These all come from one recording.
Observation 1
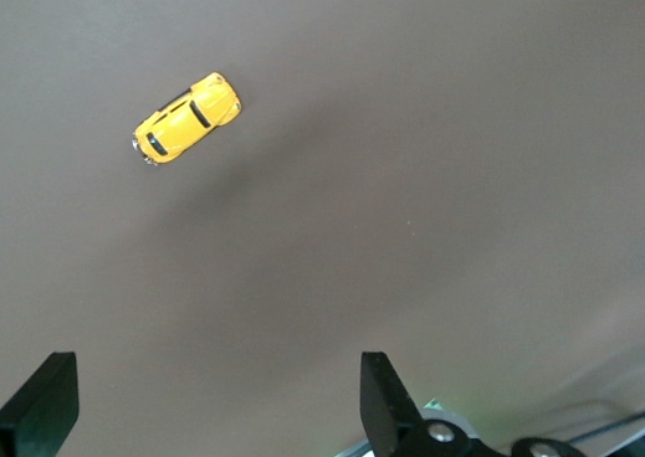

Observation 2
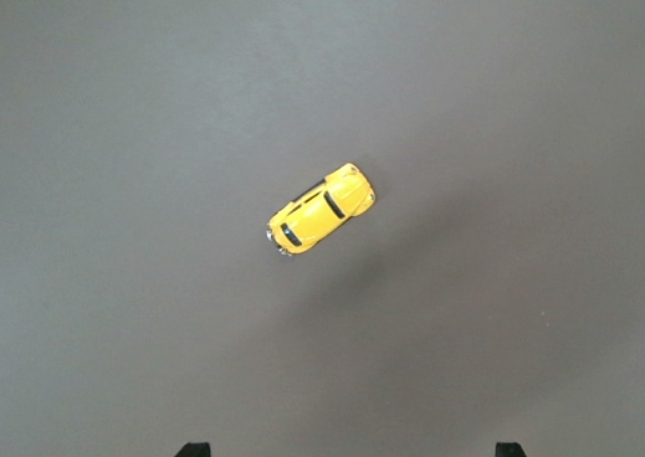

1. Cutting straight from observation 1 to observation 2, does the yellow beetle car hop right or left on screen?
Right.
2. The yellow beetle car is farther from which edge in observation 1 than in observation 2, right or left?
Right.
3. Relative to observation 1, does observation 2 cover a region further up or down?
Up.
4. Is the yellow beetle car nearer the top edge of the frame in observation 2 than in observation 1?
No.
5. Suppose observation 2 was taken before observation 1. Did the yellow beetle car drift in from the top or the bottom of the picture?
The bottom.
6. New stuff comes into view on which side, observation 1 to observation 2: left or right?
Left.
